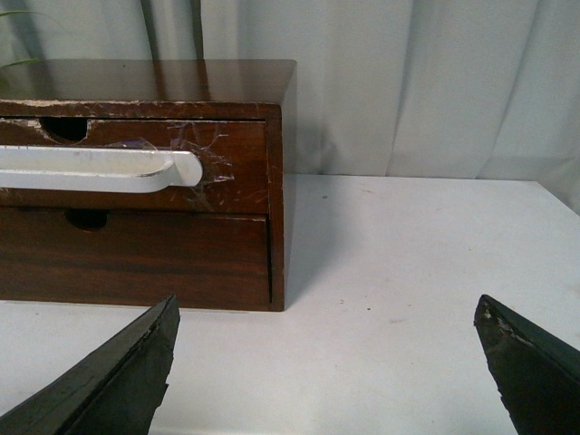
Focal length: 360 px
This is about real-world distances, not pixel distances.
### Give me the direct distance from the spot at x=307, y=120 to the spot at x=116, y=350.
58.2 cm.

### Figure out whether the spot at x=116, y=350 or the spot at x=39, y=286 is nearer the camera.
The spot at x=116, y=350.

### Under 30 cm from the camera, the spot at x=353, y=321? Write 1 for yes and 0 for no.
0

### Between the spot at x=116, y=302 and the spot at x=353, y=321, how far is it?
24.7 cm.

### What distance separates the spot at x=537, y=149 from the camera?
61.6 cm.

### Give me the range from the camera to the spot at x=307, y=120.
61.7 cm.

